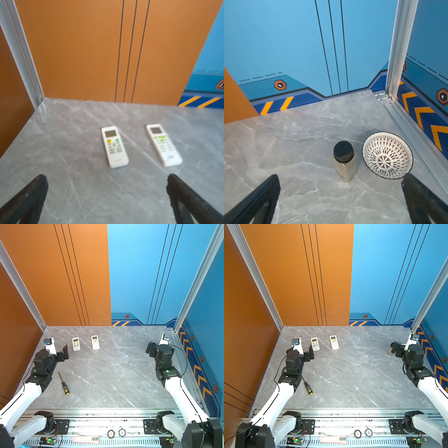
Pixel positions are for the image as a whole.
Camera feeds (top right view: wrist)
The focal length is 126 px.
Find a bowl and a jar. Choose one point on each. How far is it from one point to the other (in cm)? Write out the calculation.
Bowl: at (387, 155), depth ~ 33.6 cm
Jar: at (345, 160), depth ~ 25.6 cm
Offset in the image plane ~ 11.8 cm
Depth offset = 33.6 - 25.6 = 8.0 cm
Total distance = sqrt(offset in the image plane**2 + depth offset**2) = sqrt(11.8**2 + 8.0**2) = 14.3 cm
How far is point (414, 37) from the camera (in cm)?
40.2
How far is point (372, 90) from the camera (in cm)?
59.2
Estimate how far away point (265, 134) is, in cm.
46.1
